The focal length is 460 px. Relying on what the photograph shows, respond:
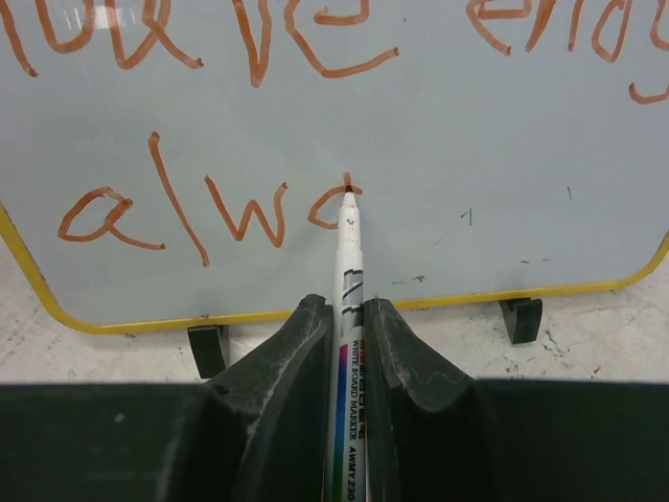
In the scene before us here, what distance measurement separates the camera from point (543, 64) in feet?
0.489

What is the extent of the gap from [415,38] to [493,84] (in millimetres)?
33

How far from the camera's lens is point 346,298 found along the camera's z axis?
14.3cm

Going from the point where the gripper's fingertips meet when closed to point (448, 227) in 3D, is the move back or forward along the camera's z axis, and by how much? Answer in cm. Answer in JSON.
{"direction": "forward", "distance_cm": 4.2}

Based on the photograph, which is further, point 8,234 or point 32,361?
point 32,361

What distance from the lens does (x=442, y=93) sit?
0.153 meters

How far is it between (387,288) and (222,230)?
7.9 cm

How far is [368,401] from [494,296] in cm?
13.1

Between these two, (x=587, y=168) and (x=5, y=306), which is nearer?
(x=587, y=168)

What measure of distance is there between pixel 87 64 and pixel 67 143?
3.0 cm

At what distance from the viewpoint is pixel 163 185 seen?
0.171 m

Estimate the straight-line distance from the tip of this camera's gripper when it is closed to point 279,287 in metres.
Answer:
0.066

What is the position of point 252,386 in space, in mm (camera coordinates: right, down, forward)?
(-13, 22, 75)

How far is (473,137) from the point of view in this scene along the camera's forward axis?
6.48 inches

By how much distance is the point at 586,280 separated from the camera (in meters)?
0.222

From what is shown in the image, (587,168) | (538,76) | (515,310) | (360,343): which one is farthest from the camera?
(515,310)

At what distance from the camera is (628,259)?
0.216 meters

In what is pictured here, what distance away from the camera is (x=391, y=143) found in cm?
16.4

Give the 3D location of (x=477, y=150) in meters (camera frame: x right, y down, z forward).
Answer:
(0.054, -0.038, 0.168)

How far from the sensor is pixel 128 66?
14.3 centimetres

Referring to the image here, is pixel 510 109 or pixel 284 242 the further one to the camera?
pixel 284 242

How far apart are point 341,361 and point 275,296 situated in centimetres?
9.2

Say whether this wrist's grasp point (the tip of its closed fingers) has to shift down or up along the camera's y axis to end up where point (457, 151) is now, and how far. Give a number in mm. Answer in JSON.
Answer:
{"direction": "up", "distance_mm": 55}

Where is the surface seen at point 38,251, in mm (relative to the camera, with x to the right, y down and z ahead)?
(-117, 0, 185)

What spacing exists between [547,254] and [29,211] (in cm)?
21.6

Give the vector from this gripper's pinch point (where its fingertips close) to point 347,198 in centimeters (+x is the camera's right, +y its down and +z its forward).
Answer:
(0.1, -3.8, 2.5)

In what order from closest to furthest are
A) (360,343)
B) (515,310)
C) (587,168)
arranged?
(360,343), (587,168), (515,310)
